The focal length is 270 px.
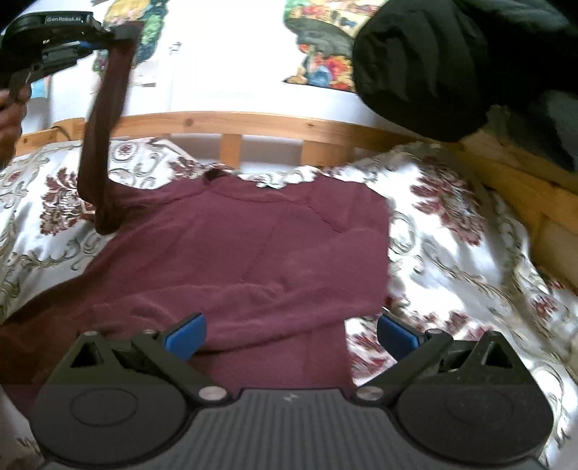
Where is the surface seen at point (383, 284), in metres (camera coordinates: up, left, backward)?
(-0.039, -0.106, -0.292)

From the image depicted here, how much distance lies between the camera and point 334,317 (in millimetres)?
252

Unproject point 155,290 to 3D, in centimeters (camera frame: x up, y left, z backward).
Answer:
(-4.2, 14.0, -25.1)

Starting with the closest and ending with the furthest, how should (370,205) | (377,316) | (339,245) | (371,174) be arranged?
1. (377,316)
2. (339,245)
3. (370,205)
4. (371,174)

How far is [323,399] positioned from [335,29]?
0.75 meters

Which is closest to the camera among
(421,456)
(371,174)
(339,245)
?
(421,456)

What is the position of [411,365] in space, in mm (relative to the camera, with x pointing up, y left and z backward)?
(-34, -36, -68)

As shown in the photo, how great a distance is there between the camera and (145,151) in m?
0.53

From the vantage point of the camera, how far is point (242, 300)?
26.6 centimetres

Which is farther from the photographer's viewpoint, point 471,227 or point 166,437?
point 471,227

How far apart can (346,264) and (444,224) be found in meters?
0.17

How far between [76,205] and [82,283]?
0.23m

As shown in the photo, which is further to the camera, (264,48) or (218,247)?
(264,48)

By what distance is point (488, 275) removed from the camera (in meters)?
0.29

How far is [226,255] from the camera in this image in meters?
0.34

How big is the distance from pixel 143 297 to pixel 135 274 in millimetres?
67

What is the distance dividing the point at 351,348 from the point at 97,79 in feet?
3.07

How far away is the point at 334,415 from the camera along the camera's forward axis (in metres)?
0.05

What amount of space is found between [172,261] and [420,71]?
0.43 metres

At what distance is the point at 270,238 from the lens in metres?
0.37

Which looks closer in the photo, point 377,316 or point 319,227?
point 377,316

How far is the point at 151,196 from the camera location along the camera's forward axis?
0.45 meters

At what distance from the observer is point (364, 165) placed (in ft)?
1.68
